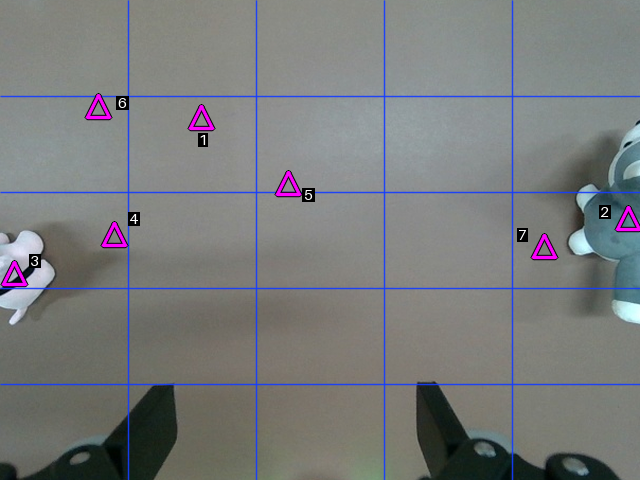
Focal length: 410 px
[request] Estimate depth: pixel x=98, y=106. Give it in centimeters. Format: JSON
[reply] {"result_cm": 63.4}
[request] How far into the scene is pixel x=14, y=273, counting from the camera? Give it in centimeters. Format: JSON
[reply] {"result_cm": 58.6}
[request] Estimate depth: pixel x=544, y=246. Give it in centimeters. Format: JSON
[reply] {"result_cm": 65.5}
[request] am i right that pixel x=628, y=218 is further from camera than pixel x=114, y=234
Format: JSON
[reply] {"result": false}
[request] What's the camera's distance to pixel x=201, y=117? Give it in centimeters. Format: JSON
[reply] {"result_cm": 63.4}
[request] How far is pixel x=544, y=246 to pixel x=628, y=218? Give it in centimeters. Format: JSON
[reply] {"result_cm": 12.5}
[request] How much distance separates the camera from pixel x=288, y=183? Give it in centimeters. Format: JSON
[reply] {"result_cm": 64.7}
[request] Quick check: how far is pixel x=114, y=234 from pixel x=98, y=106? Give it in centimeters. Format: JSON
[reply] {"result_cm": 20.1}
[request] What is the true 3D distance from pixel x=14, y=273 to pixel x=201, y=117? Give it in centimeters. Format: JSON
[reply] {"result_cm": 35.3}
